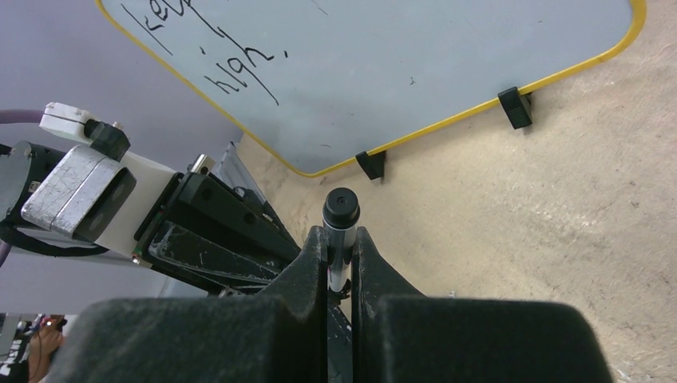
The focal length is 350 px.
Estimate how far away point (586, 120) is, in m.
0.23
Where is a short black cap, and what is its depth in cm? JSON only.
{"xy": [342, 205], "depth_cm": 9.5}
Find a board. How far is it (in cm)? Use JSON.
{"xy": [337, 77], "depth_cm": 29.4}
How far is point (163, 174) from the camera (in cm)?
21.8
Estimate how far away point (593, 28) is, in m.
0.20
